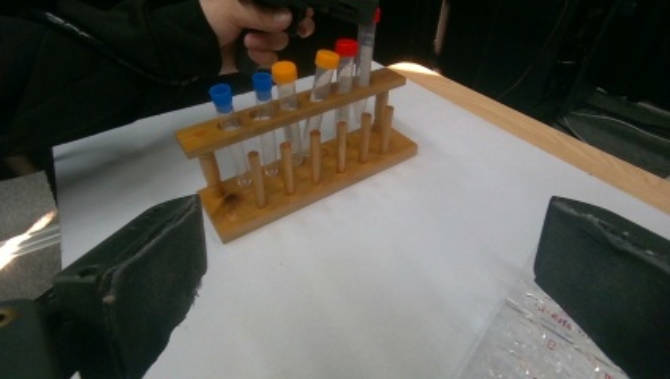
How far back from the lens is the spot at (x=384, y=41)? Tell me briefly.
Estimated at 152.1 centimetres.

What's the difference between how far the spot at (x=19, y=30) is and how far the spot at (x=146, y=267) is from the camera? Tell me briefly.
Close to 21.2 centimetres.

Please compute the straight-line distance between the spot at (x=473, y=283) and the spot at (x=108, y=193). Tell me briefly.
Around 36.8 centimetres.

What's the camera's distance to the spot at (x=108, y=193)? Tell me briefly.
Depth: 36.0 centimetres.

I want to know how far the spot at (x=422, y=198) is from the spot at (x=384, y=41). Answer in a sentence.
It comes to 135.4 centimetres.

